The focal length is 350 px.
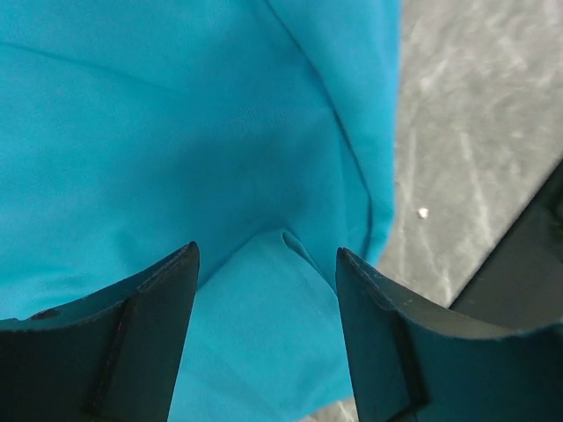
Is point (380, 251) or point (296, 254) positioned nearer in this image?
point (296, 254)

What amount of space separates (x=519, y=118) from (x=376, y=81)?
0.126 meters

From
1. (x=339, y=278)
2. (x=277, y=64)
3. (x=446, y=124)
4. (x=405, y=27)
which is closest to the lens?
(x=339, y=278)

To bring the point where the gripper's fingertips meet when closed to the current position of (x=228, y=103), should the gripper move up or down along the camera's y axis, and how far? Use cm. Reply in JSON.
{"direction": "up", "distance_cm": 6.9}

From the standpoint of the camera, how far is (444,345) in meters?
0.052

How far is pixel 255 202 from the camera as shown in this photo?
0.179 meters

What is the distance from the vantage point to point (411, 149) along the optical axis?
8.25 inches

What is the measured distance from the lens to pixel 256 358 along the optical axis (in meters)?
0.201

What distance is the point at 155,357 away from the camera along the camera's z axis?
100 mm

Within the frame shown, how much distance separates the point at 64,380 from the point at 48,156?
0.118m

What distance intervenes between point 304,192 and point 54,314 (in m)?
0.131

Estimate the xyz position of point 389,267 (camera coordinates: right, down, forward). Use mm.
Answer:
(72, 36, 226)

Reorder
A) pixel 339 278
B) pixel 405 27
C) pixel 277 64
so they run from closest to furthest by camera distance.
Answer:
pixel 339 278
pixel 277 64
pixel 405 27

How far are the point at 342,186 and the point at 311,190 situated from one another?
2.0 cm

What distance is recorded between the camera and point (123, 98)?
5.76 inches

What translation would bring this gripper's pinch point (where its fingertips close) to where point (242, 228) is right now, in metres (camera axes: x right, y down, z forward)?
(-0.014, -0.010, 0.031)

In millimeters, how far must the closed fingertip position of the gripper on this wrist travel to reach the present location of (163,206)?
55

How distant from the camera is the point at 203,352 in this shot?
0.191 m

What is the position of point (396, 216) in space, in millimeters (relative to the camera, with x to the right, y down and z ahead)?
(73, 2, 218)

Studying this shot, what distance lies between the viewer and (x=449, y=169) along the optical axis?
0.224 m

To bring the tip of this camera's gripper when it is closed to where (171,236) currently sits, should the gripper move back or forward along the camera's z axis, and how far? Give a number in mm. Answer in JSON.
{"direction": "forward", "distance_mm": 19}

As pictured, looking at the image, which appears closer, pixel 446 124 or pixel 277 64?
pixel 277 64

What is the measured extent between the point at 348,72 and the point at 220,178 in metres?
0.084

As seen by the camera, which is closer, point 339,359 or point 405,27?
point 405,27

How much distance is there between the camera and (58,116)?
5.62 inches

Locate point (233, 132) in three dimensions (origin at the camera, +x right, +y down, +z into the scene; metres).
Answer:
(-0.022, -0.039, 0.165)

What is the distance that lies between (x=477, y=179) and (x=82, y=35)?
0.788 feet
